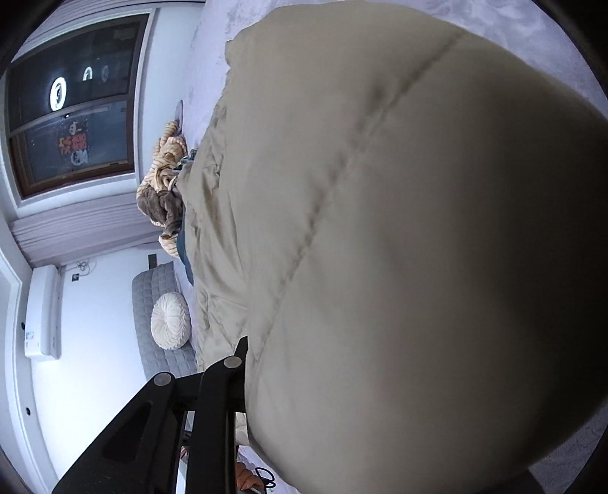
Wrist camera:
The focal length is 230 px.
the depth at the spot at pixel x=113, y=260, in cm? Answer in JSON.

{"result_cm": 178.5}

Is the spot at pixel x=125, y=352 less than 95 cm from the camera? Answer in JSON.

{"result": false}

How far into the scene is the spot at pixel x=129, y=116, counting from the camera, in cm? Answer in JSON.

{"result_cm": 118.0}

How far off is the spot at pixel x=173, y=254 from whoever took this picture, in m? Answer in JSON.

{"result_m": 0.764}

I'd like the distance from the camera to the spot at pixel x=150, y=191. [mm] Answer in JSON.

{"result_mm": 745}

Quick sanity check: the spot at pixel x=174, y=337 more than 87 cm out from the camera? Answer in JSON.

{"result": true}

